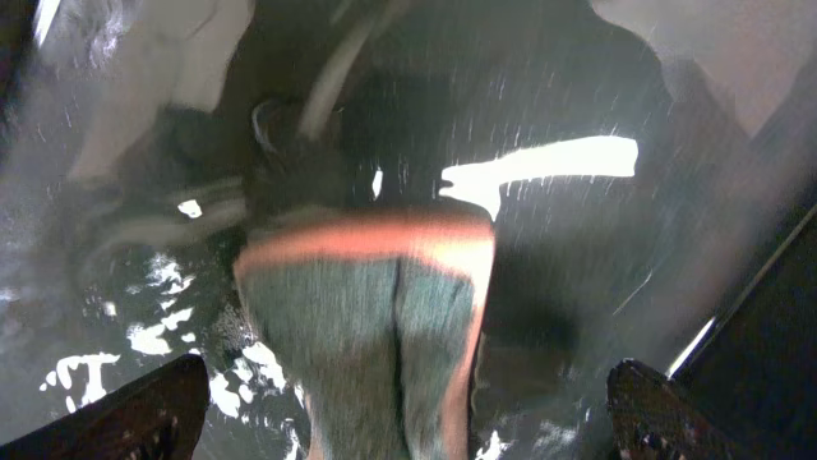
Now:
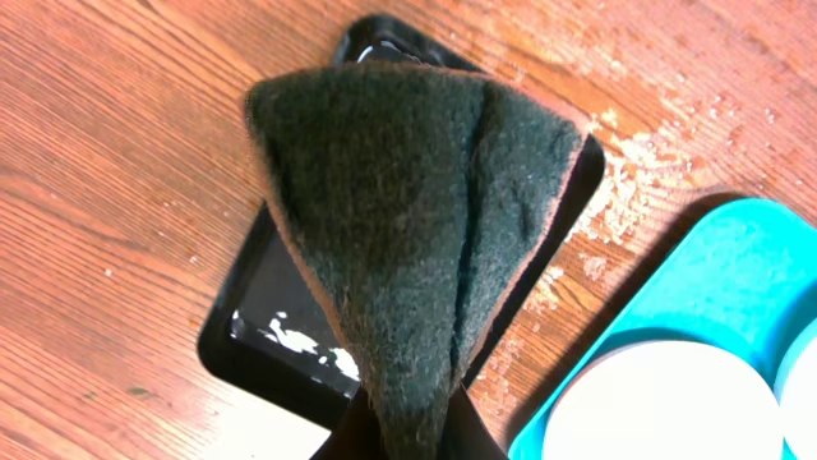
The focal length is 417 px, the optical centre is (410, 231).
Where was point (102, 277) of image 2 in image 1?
out of view
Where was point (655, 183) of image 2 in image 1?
out of view
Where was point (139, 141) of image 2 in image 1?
out of view
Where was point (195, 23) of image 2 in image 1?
out of view
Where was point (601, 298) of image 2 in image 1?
out of view
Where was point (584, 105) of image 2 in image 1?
out of view
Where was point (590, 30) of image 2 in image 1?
out of view
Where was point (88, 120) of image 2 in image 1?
out of view
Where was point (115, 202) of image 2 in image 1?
out of view
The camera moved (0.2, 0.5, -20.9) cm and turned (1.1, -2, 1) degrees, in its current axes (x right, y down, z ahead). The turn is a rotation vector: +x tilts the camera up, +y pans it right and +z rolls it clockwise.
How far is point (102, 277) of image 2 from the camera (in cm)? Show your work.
Same point in image 1: out of view, so can't triangulate
Depth ≈ 31.8 cm
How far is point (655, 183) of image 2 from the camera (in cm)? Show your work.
Same point in image 1: out of view, so can't triangulate
Depth ≈ 30.4 cm
